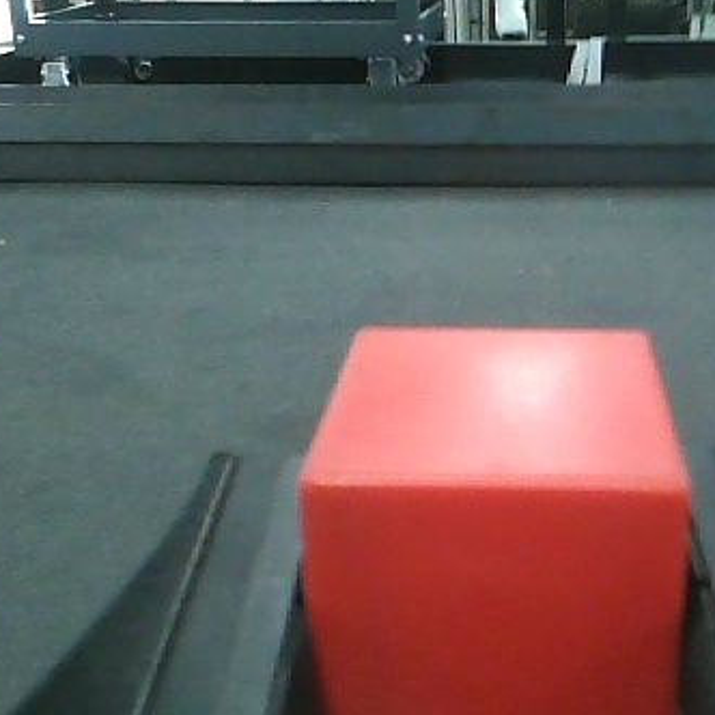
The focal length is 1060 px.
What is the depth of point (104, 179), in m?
1.04
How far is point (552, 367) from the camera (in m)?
0.10
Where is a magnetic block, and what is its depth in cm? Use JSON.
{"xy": [496, 483], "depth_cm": 8.7}
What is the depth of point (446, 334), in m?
0.11
